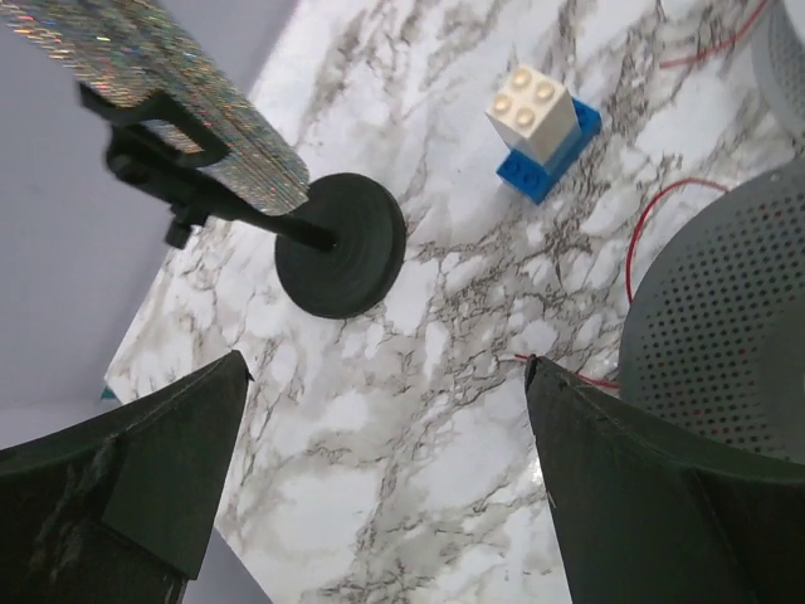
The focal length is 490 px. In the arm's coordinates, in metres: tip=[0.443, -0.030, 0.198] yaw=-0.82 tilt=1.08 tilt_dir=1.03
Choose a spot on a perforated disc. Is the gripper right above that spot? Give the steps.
Perforated disc: pixel (713, 327)
Where the gripper would land: (536, 373)
Offset right in the picture ≈ 0.095 m
Offset up in the picture ≈ 0.020 m
Picture right, in the arm's axes = (cos(yaw), sin(yaw)) = (cos(-0.82), sin(-0.82)) = (0.682, -0.731)
Picture up, in the arm's axes = (-sin(yaw), cos(yaw)) = (0.731, 0.682)
Move = offset right × picture right + offset up × picture up = 0.095 × (0.682, -0.731) + 0.020 × (0.731, 0.682) = (0.079, -0.056) m
New position = tip + move = (0.443, -0.030) + (0.079, -0.056) = (0.522, -0.086) m
Length of the move = √(0.079² + (-0.056)²) = 0.097 m
Lined up (within 0.02 m)? 0.097 ≥ 0.02, so no
